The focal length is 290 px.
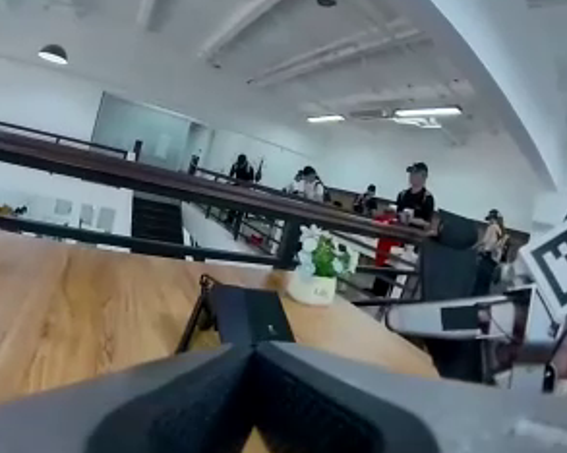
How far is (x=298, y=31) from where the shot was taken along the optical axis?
12.115ft

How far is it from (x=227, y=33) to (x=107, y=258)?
4594 mm

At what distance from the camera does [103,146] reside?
168.14 inches

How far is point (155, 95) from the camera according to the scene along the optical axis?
15.075 ft

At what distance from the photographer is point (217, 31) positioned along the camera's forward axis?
417.7cm

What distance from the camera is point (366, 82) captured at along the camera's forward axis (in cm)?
462.2

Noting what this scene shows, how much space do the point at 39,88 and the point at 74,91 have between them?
2.056ft

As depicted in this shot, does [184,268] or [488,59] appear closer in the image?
[184,268]

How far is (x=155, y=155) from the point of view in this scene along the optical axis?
15.836 ft

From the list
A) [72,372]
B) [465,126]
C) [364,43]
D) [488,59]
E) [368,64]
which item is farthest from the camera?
[465,126]

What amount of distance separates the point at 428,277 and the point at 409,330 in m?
1.307

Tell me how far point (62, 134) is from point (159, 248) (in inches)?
190.47

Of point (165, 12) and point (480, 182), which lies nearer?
point (165, 12)

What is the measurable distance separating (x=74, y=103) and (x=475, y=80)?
219.37 inches

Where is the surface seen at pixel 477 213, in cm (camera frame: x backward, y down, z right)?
(-459.6, -15.0, 326.5)

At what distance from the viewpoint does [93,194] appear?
3946 millimetres

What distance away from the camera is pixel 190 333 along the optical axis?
0.454m

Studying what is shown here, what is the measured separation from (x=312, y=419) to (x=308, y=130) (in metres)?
6.164

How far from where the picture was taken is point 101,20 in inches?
147.55

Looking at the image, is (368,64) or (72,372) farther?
(368,64)

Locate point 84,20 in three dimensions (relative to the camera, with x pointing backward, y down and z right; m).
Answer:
(-3.578, -3.550, -3.376)

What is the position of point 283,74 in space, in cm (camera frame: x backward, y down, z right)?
(-471.8, -265.5, 5.3)

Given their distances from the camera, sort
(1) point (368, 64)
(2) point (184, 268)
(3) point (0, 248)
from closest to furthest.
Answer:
1. (3) point (0, 248)
2. (2) point (184, 268)
3. (1) point (368, 64)
